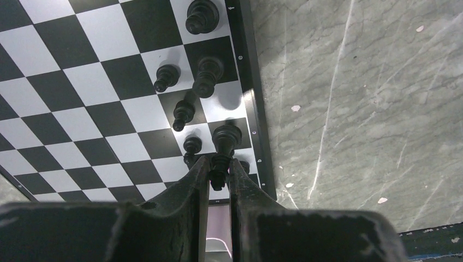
Edge to edge, how wide is the glossy black pawn at x=167, y=73?
About 1.5 cm.
Between the board at x=92, y=147 and the glossy black pawn at x=167, y=73, which is nearer the lens?
Pretty sure it's the glossy black pawn.
